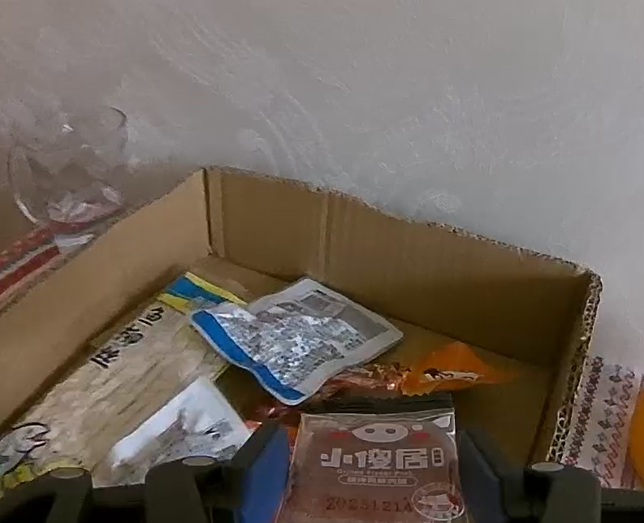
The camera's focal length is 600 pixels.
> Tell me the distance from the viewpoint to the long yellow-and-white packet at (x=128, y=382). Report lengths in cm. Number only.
29.2
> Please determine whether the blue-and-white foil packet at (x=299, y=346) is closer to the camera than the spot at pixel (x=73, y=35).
yep
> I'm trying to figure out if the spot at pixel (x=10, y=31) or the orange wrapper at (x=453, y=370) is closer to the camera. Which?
orange wrapper at (x=453, y=370)
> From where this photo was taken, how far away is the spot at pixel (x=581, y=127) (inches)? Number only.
11.4
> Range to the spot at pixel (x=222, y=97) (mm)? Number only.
393
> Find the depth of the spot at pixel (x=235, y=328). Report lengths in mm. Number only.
303
